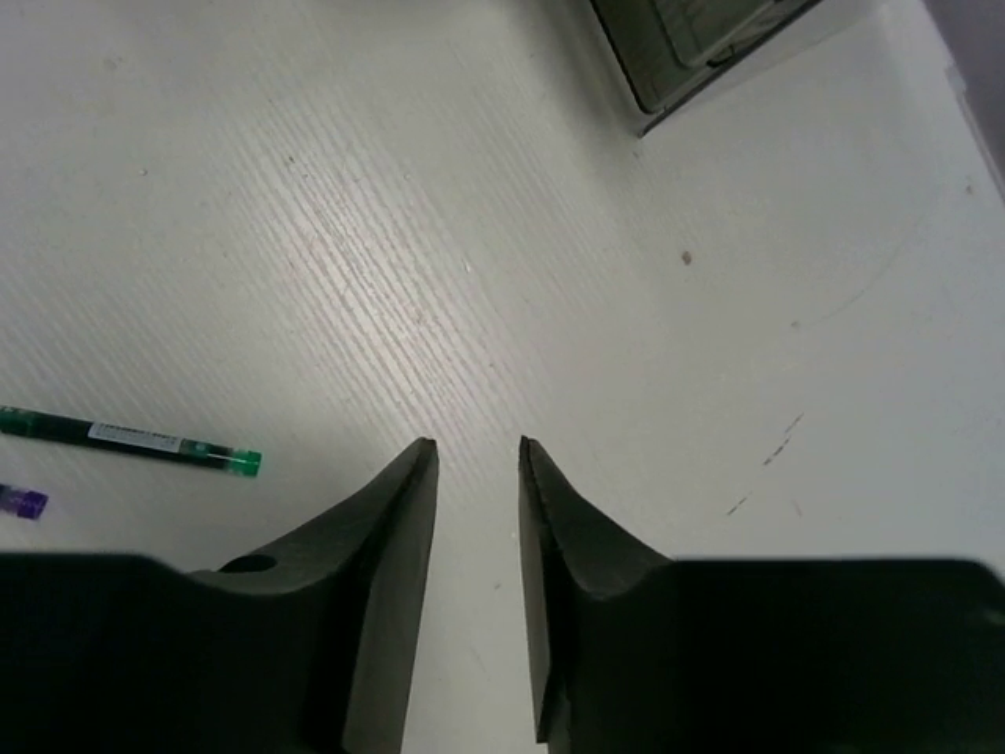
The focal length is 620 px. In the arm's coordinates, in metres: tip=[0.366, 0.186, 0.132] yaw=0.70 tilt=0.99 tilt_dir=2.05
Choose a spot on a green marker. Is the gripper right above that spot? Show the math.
Green marker: at (19, 423)
Going straight down, the gripper lands at: (400, 441)
Error right in the picture ≈ -0.135 m
Error up in the picture ≈ 0.006 m
Picture right, in the arm's axes = (cos(yaw), sin(yaw)) = (cos(0.70), sin(0.70)) = (0.765, 0.644)
Picture up, in the arm's axes = (-sin(yaw), cos(yaw)) = (-0.644, 0.765)
Move = error right × picture right + error up × picture up = -0.135 × (0.765, 0.644) + 0.006 × (-0.644, 0.765) = (-0.107, -0.082) m
New position = tip + move = (0.366, 0.186) + (-0.107, -0.082) = (0.259, 0.104) m
Distance to move = √((-0.107)² + (-0.082)²) = 0.135 m
Lined up (within 0.02 m)? 0.135 ≥ 0.02, so no
